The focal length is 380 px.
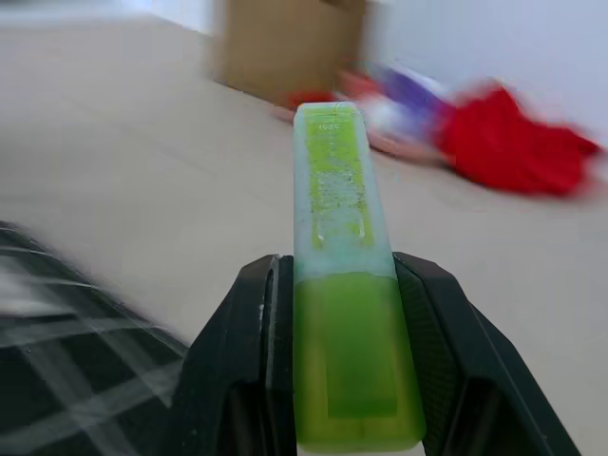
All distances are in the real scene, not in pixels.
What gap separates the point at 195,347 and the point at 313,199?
0.166 ft

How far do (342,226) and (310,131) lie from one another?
0.136 feet

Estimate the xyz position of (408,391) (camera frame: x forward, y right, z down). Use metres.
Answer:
(0.068, 0.020, 0.030)

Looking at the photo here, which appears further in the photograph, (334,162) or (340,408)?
(334,162)

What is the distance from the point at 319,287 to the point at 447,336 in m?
0.028

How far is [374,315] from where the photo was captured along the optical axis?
3.00 inches

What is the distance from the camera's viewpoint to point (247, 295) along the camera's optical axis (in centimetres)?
7.2

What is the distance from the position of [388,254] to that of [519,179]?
0.463 metres

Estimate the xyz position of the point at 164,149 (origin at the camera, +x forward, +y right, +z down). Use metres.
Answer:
(0.395, -0.143, -0.085)

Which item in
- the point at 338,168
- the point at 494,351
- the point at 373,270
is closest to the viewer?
the point at 494,351

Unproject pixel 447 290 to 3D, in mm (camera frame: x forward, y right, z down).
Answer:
(71, 28, 11)

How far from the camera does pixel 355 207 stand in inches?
3.82

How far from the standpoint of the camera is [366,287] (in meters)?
0.080

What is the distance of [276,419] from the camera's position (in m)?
0.059

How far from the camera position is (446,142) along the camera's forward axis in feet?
1.569

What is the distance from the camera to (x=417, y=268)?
0.080 m

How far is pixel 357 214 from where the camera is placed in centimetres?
9.5

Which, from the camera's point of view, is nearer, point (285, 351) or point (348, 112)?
point (285, 351)

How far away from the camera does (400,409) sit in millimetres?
67

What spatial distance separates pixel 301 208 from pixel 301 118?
41 millimetres

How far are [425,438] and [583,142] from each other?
0.554 meters

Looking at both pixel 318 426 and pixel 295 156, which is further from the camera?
pixel 295 156

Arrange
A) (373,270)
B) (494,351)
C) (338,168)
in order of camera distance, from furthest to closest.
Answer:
(338,168) → (373,270) → (494,351)
